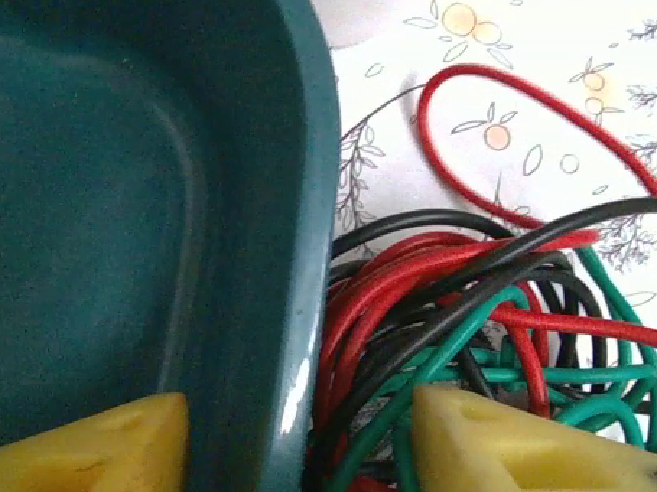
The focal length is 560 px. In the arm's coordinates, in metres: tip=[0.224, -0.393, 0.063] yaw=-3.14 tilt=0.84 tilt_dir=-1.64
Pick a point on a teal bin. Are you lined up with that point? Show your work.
Teal bin: at (80, 119)
Going straight down, the gripper lands at: (300, 418)
Gap right in the picture ≈ -0.055 m
Gap up in the picture ≈ 0.077 m
Picture right, in the arm's axes = (cos(yaw), sin(yaw)) = (cos(-3.14), sin(-3.14)) = (-1.000, -0.002)
Picture up, in the arm's axes = (-sin(yaw), cos(yaw)) = (0.002, -1.000)
Move = gap right × picture right + gap up × picture up = -0.055 × (-1.000, -0.002) + 0.077 × (0.002, -1.000) = (0.055, -0.077) m
Target = tip + move = (0.224, -0.393) + (0.055, -0.077) = (0.279, -0.470) m
Distance to move = √(0.055² + (-0.077)²) = 0.095 m
Lined up (within 0.02 m)? 0.095 ≥ 0.02, so no
